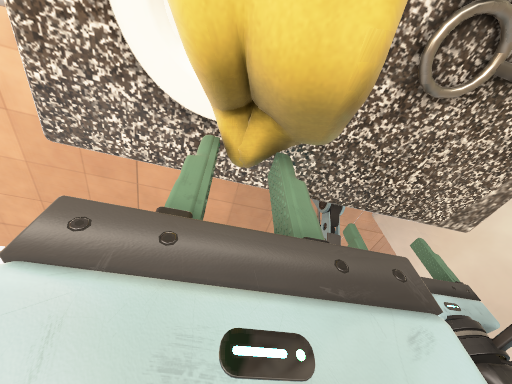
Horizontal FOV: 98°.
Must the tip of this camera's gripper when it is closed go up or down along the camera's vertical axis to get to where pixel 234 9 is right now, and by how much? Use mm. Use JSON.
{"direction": "up", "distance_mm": 42}

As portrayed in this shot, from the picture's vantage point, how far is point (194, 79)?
0.275 metres

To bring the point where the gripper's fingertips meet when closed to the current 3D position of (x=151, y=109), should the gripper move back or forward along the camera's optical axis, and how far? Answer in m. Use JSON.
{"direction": "forward", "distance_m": 0.159}

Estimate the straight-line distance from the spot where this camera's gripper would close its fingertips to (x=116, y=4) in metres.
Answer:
0.229

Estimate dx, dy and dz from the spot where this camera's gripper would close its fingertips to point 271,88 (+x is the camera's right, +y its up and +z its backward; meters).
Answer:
(0.014, 0.021, 0.056)

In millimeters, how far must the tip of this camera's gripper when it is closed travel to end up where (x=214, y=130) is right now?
200

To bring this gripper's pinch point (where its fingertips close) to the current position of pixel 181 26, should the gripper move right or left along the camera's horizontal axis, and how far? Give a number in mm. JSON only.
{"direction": "left", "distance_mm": 21}

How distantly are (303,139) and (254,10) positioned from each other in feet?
0.220

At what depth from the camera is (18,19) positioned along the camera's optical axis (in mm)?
248

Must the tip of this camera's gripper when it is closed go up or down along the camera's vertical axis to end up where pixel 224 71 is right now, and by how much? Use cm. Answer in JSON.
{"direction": "up", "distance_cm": 2.8}

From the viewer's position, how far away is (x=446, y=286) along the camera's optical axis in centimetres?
25.5

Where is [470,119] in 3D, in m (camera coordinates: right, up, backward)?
(0.315, 0.107, -0.329)

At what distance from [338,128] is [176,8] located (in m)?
0.084

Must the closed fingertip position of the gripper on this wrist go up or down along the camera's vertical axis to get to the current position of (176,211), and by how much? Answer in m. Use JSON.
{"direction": "down", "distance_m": 0.030}

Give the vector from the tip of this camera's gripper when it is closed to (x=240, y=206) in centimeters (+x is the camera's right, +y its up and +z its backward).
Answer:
(-10.5, -12.8, -146.9)

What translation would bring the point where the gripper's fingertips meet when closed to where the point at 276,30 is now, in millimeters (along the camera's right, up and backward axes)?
(14, 33, 73)

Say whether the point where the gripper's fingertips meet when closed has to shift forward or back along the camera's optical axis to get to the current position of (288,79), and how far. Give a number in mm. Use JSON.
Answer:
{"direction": "back", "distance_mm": 65}

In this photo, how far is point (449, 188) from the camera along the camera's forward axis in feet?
1.338

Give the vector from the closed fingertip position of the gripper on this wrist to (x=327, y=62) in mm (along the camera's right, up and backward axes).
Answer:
(32, 22, 73)

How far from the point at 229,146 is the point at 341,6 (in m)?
0.088
